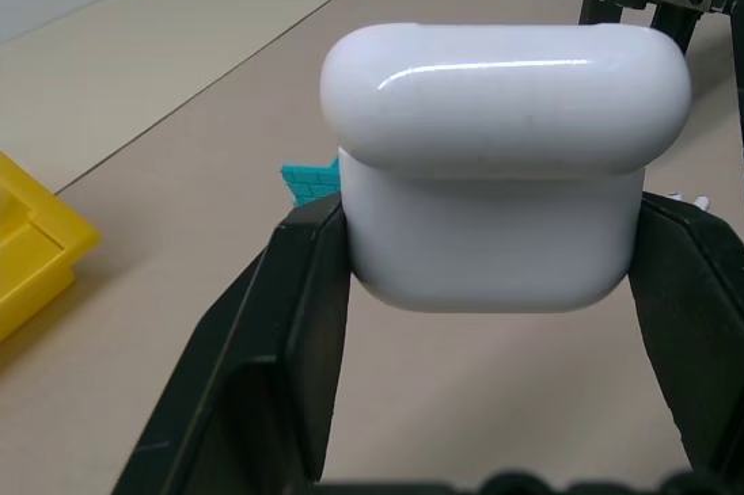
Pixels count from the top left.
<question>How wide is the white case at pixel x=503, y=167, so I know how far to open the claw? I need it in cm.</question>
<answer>Around 4.5 cm</answer>
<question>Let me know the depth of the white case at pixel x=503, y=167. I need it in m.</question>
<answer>Around 0.071 m</answer>
